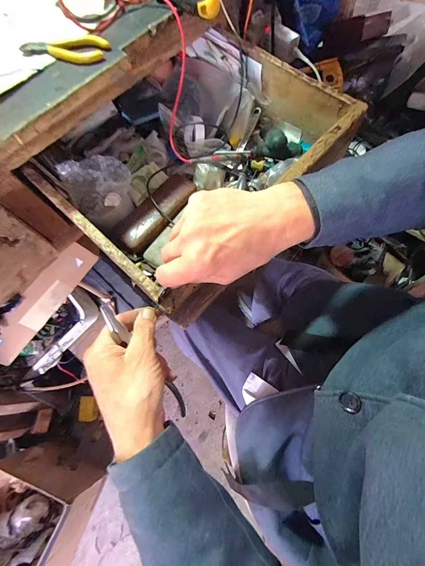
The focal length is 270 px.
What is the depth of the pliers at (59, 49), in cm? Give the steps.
Opposite edges: (23, 55), (109, 43)
Real size across the line of sight ≈ 10.1 cm
Size in the image = √((109 - 23)² + (55 - 43)²) = 87 px
Depth = focal length × real size / size in the image = 270 × 10.1 / 87 = 31.3 cm
